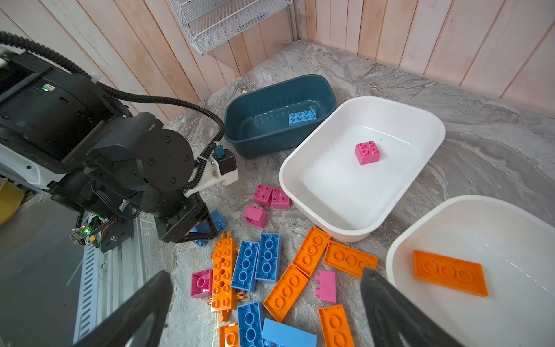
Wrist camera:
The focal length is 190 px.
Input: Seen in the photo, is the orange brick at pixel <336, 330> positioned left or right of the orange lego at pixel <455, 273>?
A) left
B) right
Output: A
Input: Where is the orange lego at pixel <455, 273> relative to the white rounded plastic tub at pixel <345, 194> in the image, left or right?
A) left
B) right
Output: B
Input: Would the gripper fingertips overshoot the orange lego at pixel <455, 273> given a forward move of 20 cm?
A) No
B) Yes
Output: B
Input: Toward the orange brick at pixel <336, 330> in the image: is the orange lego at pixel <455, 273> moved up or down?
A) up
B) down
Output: B
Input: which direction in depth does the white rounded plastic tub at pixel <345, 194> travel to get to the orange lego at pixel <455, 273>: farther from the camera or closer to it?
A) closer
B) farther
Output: A
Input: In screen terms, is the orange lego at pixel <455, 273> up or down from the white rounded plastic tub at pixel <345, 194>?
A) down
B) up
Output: A
